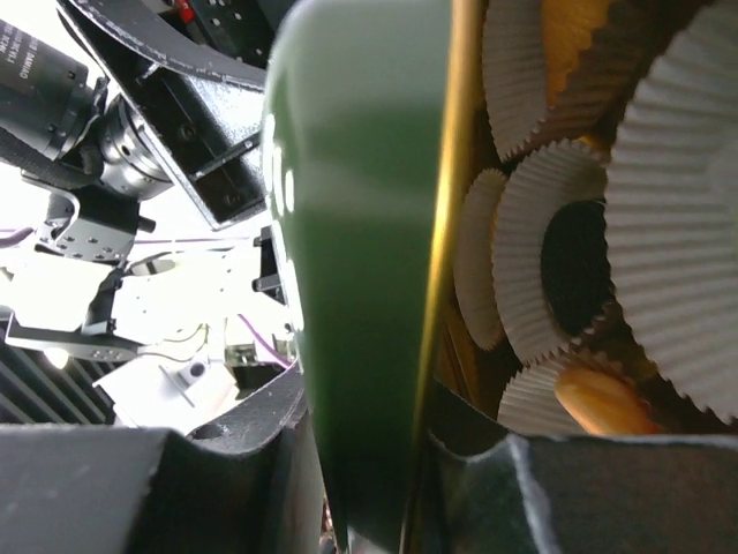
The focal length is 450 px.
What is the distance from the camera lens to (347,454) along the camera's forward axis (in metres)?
0.075

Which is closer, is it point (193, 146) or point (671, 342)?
point (671, 342)

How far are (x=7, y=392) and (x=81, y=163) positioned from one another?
11.899ft

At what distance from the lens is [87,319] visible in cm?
46.8

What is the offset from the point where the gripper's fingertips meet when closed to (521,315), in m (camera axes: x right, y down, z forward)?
(0.062, -0.007, 0.023)

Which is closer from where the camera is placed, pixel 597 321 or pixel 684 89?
pixel 684 89

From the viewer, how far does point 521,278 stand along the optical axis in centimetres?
17.2

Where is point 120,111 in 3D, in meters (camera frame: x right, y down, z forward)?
(-0.123, -0.084, 0.222)

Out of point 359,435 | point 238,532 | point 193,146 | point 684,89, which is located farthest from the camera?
point 193,146

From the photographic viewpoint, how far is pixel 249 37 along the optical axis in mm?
210

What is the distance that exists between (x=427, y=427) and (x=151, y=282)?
1.506 feet

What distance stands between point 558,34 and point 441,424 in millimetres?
136

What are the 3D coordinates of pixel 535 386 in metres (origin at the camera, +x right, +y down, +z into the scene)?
(0.058, 0.037, 0.158)

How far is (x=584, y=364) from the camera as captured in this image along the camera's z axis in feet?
0.438

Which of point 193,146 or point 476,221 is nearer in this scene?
point 193,146

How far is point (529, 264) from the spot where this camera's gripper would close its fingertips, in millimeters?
73

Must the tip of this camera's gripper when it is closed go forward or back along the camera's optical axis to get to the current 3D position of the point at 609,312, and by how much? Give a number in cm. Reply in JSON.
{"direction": "back", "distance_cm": 3.1}

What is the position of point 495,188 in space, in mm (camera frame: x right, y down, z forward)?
(56, -41, 199)

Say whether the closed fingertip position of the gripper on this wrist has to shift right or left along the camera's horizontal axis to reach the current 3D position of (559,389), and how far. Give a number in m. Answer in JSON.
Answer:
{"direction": "right", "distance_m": 0.062}

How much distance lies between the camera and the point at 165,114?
0.542ft

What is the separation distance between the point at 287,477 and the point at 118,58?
15.9 centimetres

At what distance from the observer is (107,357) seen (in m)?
0.483

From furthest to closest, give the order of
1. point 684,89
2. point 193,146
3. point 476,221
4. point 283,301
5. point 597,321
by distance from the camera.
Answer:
point 283,301 > point 476,221 > point 193,146 > point 597,321 > point 684,89

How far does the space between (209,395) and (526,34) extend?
834 millimetres

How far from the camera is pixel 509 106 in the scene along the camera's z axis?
0.179m

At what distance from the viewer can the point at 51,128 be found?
220 mm

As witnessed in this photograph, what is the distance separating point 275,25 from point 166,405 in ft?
2.179
